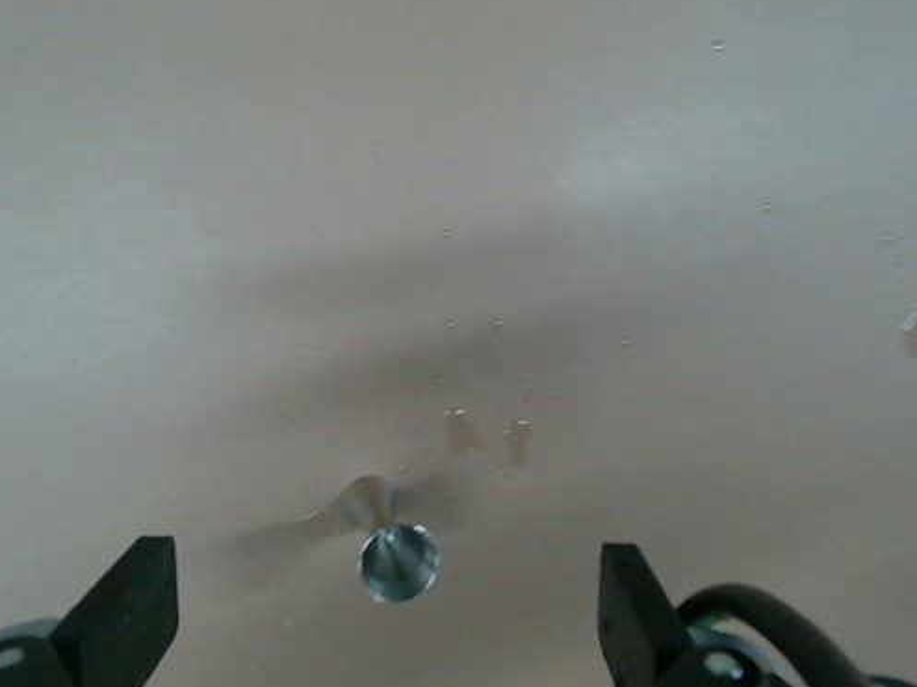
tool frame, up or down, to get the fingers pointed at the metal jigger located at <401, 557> Down
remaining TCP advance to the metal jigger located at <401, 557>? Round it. About 26 centimeters
